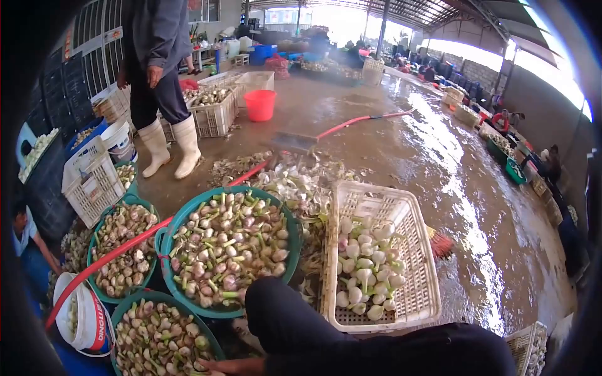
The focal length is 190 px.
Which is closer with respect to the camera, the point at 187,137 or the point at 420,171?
the point at 187,137

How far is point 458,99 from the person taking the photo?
334.4cm

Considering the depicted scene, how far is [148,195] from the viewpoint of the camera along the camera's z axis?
91.9 cm

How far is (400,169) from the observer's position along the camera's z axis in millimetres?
1313

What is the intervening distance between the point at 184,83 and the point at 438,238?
2.542 metres

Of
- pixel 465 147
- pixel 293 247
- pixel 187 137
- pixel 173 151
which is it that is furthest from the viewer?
pixel 465 147

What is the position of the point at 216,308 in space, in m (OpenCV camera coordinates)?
(-0.283, 0.343, 0.494)

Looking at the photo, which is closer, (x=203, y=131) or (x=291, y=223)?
(x=291, y=223)

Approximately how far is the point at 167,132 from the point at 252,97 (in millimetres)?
777

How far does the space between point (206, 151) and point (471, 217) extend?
82.04 inches

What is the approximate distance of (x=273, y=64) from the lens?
7.203ft

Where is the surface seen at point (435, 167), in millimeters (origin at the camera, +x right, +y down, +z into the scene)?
(1145, -281, 1430)

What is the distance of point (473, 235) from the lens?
0.951 m

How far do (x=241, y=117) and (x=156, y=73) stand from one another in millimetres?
1135

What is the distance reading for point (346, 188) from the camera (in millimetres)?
743

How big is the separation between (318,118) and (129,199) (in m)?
1.625

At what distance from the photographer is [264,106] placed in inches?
56.97

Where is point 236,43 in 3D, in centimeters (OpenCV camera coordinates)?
(-146.9, -329.5, 289.5)

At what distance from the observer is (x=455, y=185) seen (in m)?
1.307

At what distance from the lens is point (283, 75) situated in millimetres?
2288

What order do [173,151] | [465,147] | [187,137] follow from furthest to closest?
[465,147] → [173,151] → [187,137]

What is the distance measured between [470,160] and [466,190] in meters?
0.900
